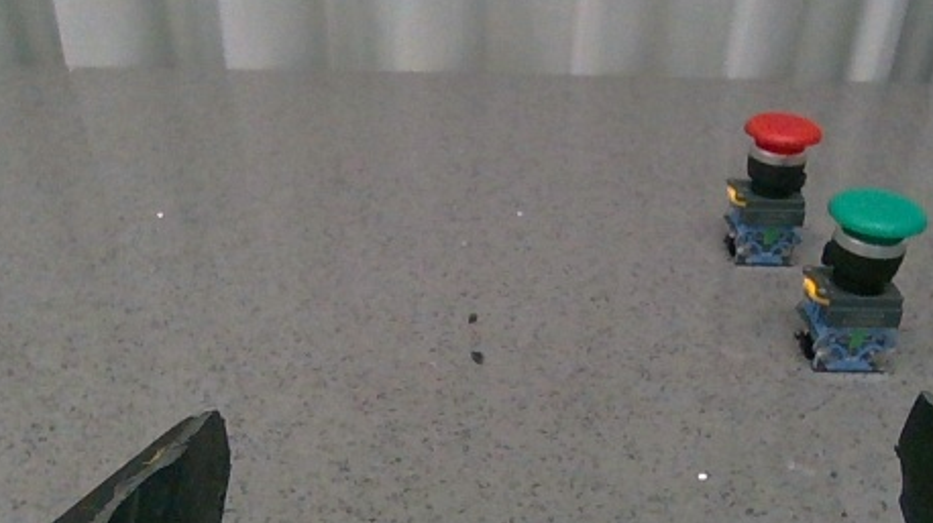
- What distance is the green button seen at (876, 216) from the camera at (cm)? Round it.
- 33 centimeters.
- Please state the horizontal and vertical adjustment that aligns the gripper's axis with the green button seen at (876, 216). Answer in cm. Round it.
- 15 centimeters to the right / 8 centimeters down.
